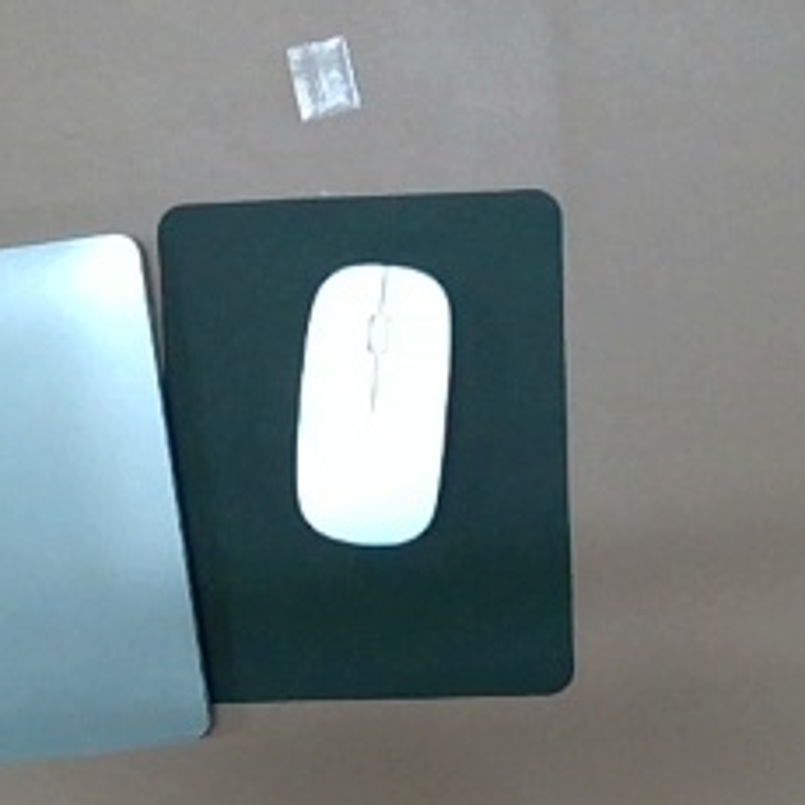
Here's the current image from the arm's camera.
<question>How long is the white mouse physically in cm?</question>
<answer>11.2 centimetres.</answer>
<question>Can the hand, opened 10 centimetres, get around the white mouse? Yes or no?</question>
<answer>Yes.</answer>
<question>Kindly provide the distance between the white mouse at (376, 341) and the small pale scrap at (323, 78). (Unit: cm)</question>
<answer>10.7 centimetres.</answer>
